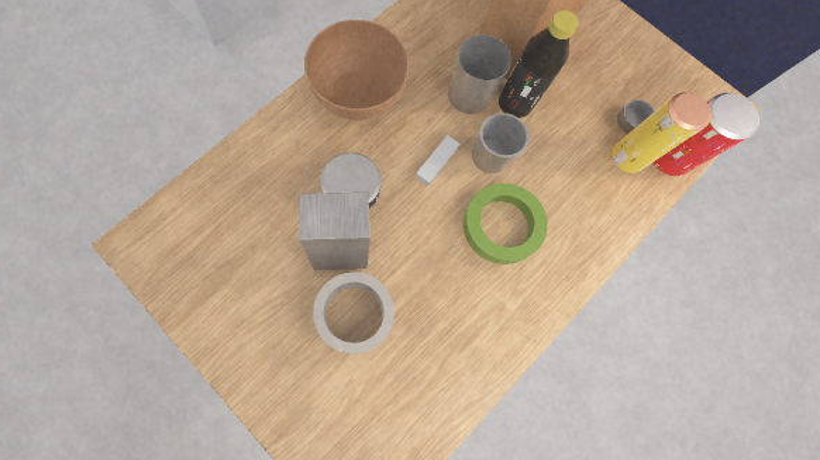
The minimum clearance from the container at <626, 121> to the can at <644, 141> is 1.4 cm.
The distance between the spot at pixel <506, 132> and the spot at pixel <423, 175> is 13.7 cm.
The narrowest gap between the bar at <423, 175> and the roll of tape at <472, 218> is 6.3 cm.
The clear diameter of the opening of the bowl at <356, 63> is 14.2 cm.
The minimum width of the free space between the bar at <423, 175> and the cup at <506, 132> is 2.0 cm.
